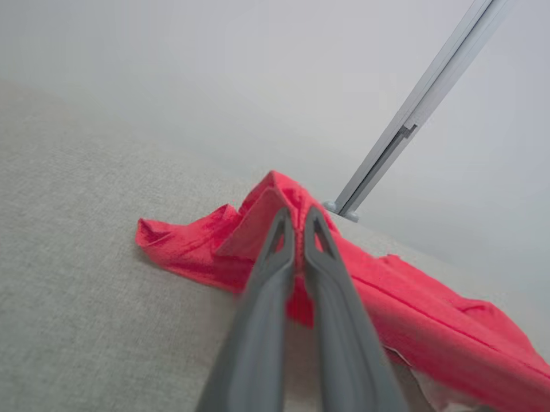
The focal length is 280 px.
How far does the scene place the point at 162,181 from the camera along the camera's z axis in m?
0.29

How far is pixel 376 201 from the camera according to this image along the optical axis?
708 millimetres

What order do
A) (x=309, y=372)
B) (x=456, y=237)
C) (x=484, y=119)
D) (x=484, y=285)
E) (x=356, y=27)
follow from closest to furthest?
(x=309, y=372), (x=484, y=285), (x=356, y=27), (x=484, y=119), (x=456, y=237)

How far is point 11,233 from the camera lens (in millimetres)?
186

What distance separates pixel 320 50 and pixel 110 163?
1.455 feet

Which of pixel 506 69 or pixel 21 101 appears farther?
pixel 506 69

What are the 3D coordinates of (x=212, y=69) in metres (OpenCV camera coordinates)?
(-0.126, -0.279, 0.575)

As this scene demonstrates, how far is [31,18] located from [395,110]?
2.480 ft

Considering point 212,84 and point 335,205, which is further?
point 335,205

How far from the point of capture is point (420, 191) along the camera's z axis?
680mm

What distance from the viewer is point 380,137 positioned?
2.019 feet

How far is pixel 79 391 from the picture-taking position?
0.14m

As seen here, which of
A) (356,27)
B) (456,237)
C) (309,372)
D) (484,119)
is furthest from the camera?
(456,237)

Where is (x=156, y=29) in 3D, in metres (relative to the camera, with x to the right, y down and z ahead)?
(-0.229, -0.341, 0.545)

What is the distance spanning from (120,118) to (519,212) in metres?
1.03

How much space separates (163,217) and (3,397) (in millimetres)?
144

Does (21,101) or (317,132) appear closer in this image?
(21,101)

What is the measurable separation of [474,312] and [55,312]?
335 mm

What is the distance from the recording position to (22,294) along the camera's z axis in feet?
0.53

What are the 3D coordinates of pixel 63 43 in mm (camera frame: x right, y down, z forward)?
(-423, -327, 573)

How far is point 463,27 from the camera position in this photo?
48.4 cm

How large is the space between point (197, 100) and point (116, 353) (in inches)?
21.73

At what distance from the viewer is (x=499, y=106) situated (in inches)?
21.61
